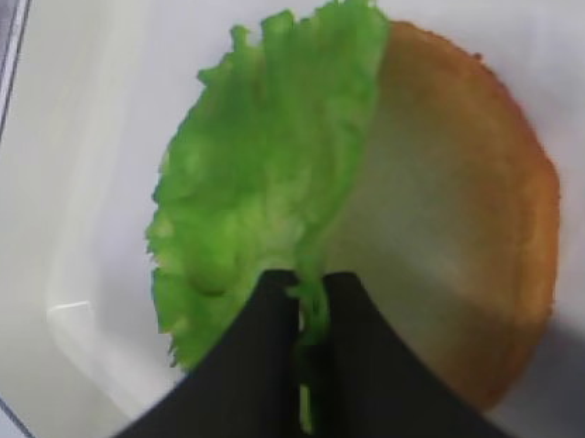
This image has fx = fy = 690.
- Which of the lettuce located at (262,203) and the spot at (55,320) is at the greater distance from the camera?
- the spot at (55,320)
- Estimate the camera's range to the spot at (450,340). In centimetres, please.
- 13.8 centimeters
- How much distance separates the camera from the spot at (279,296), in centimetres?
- 10.6 centimeters
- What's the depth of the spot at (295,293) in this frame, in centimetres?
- 10.9 centimeters
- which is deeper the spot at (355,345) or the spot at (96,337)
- the spot at (96,337)
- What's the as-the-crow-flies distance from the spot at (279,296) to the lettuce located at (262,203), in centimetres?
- 5.8 centimeters
